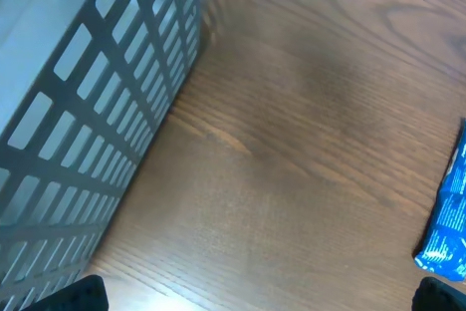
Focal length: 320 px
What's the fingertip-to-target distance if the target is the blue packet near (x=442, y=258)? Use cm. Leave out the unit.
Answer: 34.5
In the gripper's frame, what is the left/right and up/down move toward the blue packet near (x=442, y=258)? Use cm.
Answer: 20.9 to the right / 16.7 down
